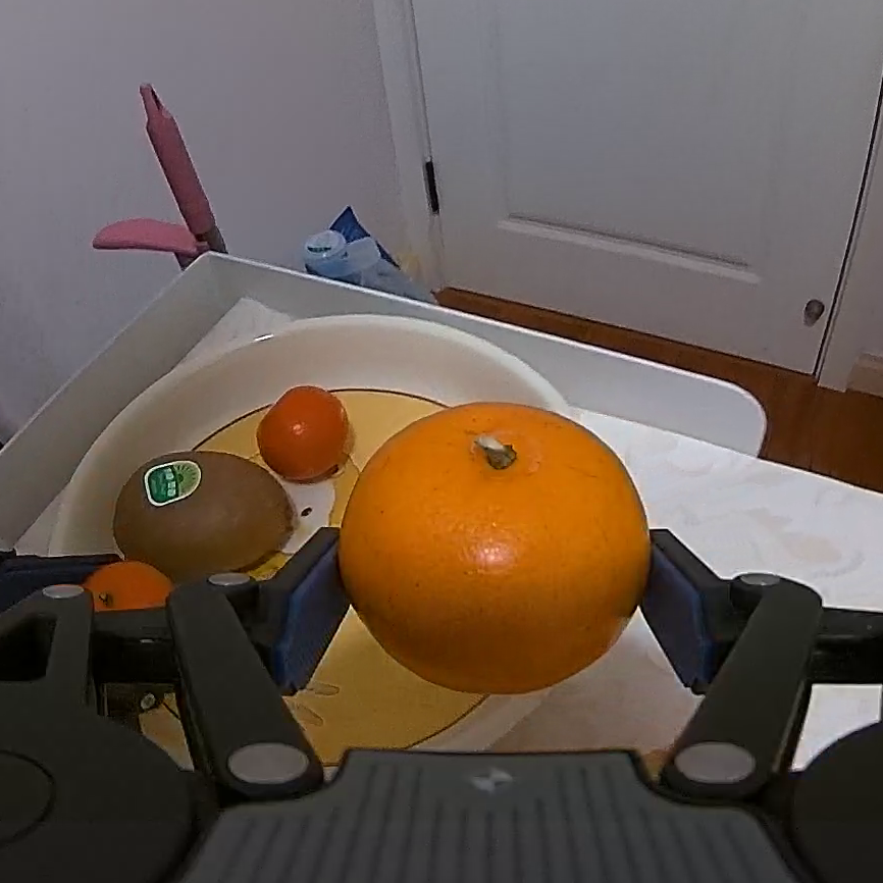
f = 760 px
**In this image, would the orange at column 491, row 548 be right or left of the kiwi?**
Right

**To bring the orange at column 491, row 548 over to the white bowl at column 440, row 364, does the robot need to move it down or up in the image?**
Up

**Left or right: which way does the kiwi travel to reach the white bowl at column 440, row 364 in this shot?**
Right

**Does the orange at column 491, row 548 have a width smaller than 3 centimetres?**
No

**To get the orange at column 491, row 548 over to the kiwi, would it have to move closer to the camera or farther from the camera?**
Farther

